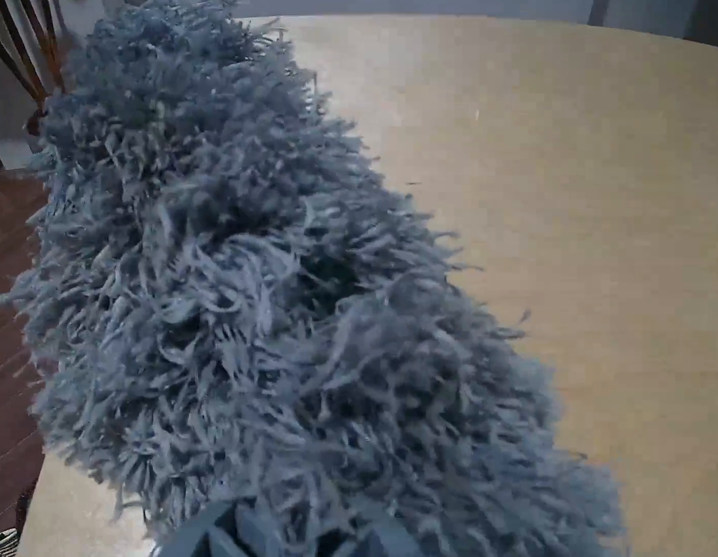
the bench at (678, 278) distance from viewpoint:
0.183 m
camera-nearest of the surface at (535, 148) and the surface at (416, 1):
the surface at (535, 148)
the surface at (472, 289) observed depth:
0.175 m
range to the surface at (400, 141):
0.235 m
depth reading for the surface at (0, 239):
1.260 m
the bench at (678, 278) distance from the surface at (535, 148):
0.087 m
